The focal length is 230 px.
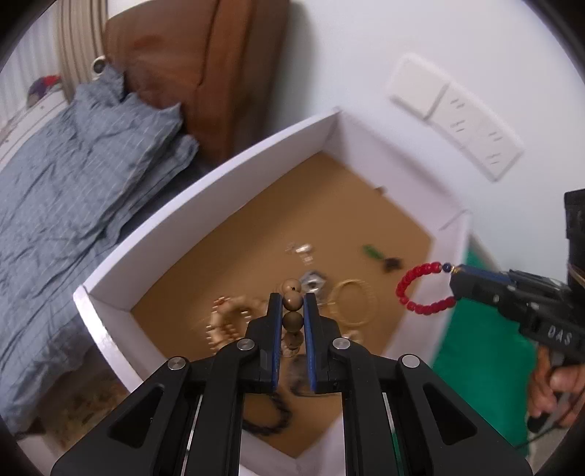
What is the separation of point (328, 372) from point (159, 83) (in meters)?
0.896

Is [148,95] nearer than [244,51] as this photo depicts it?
No

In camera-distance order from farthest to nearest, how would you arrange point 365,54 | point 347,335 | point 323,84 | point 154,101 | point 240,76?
point 154,101 > point 323,84 > point 240,76 > point 365,54 > point 347,335

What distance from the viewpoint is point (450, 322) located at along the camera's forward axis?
301 millimetres

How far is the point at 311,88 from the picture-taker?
1.364ft

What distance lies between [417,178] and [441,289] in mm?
192

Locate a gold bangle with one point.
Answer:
(353,302)

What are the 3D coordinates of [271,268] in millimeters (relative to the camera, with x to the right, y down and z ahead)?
(-24, 35, 292)

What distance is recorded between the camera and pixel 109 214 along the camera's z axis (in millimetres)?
520

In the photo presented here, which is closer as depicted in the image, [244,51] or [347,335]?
[347,335]

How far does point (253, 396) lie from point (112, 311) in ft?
0.619

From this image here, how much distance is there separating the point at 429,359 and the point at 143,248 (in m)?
0.309

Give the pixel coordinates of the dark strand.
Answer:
(271,421)

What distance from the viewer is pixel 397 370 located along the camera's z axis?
64mm

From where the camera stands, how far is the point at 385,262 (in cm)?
32.4

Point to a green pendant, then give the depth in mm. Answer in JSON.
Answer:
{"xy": [373, 252], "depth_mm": 329}

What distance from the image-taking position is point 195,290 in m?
0.260

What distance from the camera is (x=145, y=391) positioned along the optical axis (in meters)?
0.050

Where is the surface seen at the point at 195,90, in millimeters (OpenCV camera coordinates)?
(-237, -382, 443)

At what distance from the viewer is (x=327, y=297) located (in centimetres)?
28.7

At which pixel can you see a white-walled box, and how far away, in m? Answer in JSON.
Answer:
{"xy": [205, 190], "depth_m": 0.224}

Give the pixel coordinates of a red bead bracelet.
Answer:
(421, 289)
